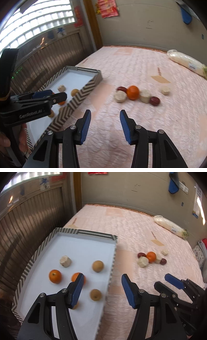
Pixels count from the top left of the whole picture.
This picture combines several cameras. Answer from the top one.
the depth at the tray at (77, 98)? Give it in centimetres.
19.9
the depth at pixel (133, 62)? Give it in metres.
0.318
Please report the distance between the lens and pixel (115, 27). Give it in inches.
21.3
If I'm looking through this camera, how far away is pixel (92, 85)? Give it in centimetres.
23.3
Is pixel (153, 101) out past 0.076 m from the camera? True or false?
true
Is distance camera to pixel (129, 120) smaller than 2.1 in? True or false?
false
